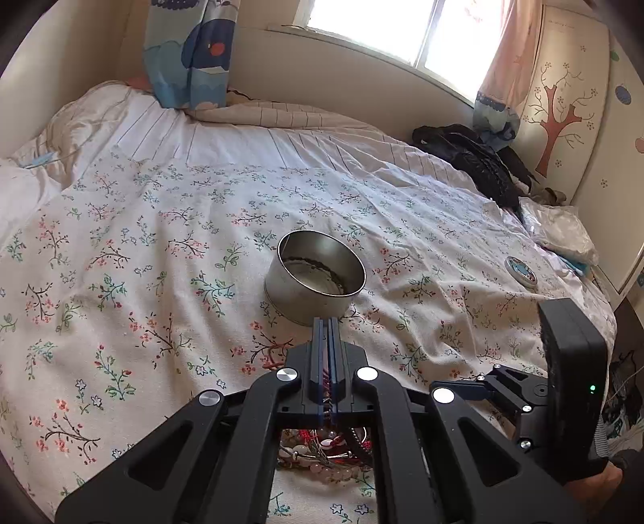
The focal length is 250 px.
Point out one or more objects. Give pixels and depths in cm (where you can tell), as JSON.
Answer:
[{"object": "floral bedspread", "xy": [141, 250], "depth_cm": 25.0}, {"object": "metal tin", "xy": [316, 282]}]

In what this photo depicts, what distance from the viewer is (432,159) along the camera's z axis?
808 mm

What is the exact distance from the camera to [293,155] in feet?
1.986

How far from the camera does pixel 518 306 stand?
31.4 cm

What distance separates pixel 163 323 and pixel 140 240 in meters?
0.131

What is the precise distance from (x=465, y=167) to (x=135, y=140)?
1.121 meters

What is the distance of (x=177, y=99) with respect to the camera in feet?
1.947

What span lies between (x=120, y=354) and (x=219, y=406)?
174mm

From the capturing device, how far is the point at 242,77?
0.769 m

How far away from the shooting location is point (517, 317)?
316mm

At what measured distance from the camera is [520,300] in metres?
0.314

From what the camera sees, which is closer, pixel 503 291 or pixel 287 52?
pixel 503 291

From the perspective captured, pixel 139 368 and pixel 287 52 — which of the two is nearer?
pixel 139 368

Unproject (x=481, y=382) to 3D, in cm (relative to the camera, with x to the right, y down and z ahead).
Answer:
(14.0, 10.4, 16.3)

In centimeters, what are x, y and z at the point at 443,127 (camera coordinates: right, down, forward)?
(60.9, -66.0, 98.0)

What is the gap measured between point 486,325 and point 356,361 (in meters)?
0.307

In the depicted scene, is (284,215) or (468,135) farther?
(468,135)

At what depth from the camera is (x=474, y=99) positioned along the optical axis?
1043 mm
